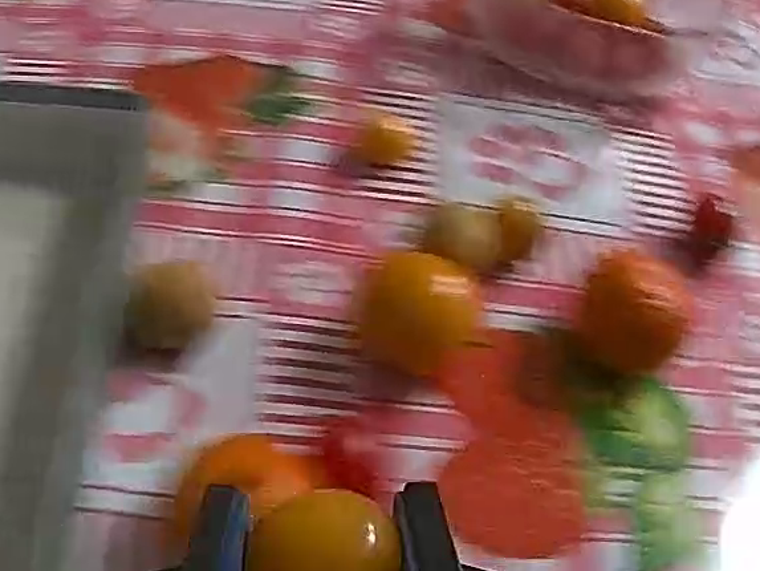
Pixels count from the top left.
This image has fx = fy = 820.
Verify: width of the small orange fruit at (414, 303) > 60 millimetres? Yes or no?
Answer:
No
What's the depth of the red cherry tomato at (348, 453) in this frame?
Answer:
200 millimetres
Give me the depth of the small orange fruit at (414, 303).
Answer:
220 millimetres
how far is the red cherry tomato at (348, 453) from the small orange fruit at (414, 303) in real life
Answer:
46 millimetres
